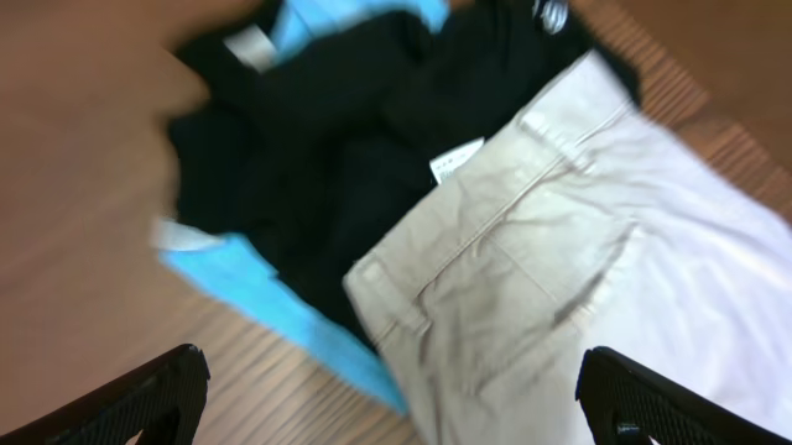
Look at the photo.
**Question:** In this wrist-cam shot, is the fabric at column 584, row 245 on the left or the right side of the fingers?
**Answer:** right

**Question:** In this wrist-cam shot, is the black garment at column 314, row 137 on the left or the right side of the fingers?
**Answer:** left

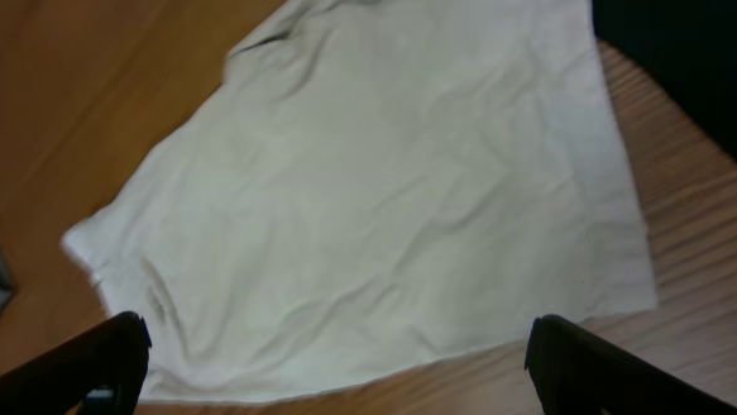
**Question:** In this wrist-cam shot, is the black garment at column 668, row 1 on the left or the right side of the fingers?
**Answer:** right

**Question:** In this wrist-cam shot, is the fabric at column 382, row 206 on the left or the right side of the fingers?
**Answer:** right

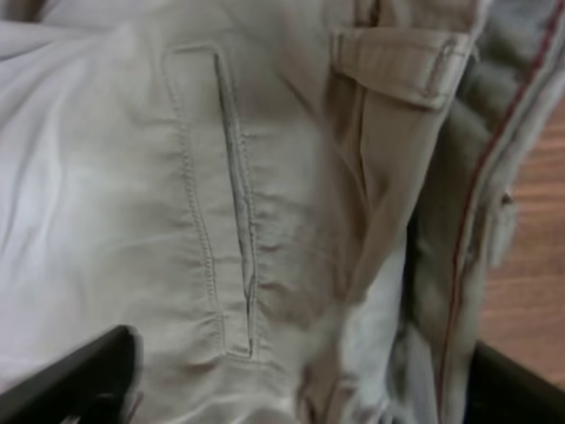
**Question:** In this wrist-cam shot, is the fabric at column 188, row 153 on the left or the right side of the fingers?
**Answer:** left

